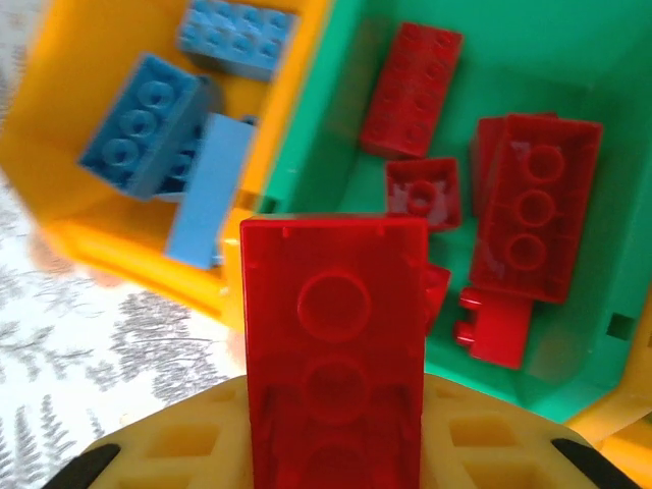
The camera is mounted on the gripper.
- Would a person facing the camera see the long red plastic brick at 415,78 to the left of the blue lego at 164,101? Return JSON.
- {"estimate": "yes"}
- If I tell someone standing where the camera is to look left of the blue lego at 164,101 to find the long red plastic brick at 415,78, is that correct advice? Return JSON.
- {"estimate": "no"}
